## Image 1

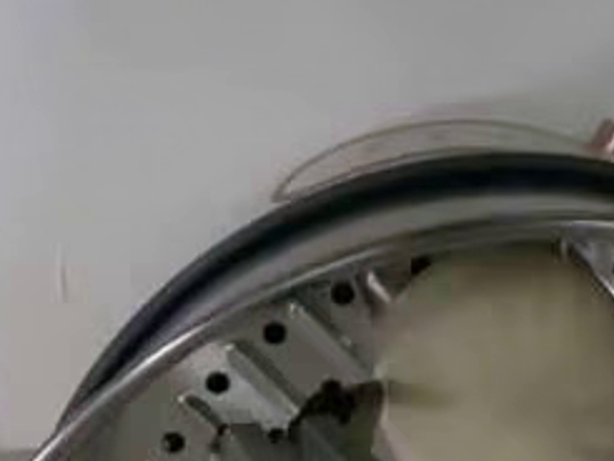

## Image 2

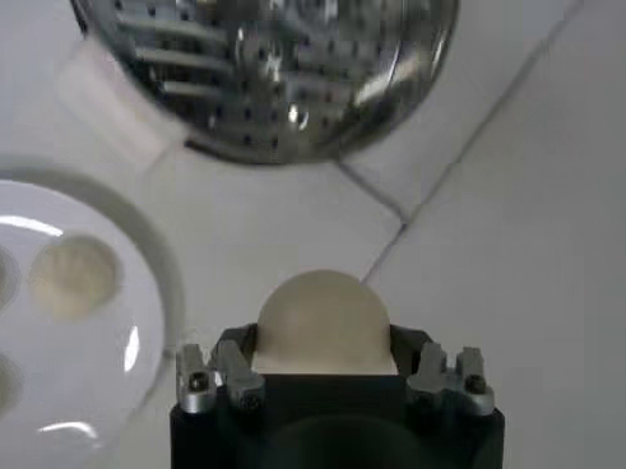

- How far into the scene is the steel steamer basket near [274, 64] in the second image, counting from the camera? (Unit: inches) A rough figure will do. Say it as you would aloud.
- Fifteen inches
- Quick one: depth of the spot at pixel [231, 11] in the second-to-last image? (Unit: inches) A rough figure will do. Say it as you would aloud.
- Fifteen inches
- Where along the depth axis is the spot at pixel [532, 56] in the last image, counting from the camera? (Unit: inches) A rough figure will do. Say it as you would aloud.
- Twenty-seven inches
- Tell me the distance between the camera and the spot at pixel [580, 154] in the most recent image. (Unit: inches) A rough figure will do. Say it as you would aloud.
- Twenty-nine inches
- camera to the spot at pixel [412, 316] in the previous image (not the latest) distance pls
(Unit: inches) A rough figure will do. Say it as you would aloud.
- Ten inches
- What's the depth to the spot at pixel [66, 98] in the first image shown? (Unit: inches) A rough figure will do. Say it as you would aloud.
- Fifteen inches
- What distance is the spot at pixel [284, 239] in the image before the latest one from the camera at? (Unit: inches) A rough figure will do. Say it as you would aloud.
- Ten inches
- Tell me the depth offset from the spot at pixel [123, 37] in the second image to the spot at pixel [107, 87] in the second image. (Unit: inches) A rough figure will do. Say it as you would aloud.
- Five inches
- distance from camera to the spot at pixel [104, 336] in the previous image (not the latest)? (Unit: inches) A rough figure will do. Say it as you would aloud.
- Sixteen inches
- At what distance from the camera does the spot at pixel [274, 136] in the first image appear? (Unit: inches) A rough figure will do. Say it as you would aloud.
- Fifteen inches
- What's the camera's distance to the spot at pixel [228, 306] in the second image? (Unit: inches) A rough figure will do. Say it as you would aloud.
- Twenty-two inches
